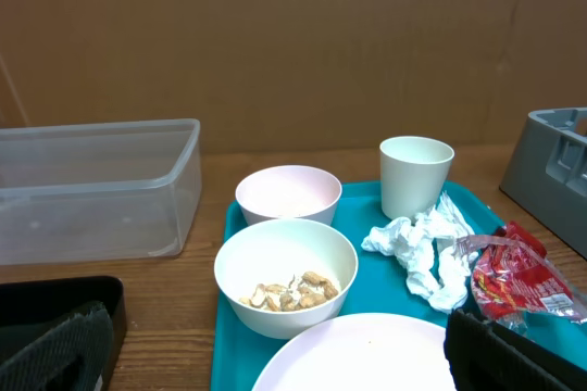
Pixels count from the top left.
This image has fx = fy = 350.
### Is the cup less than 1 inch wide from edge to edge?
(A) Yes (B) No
B

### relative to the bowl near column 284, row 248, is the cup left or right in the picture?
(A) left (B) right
B

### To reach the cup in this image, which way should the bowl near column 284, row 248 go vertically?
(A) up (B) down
A

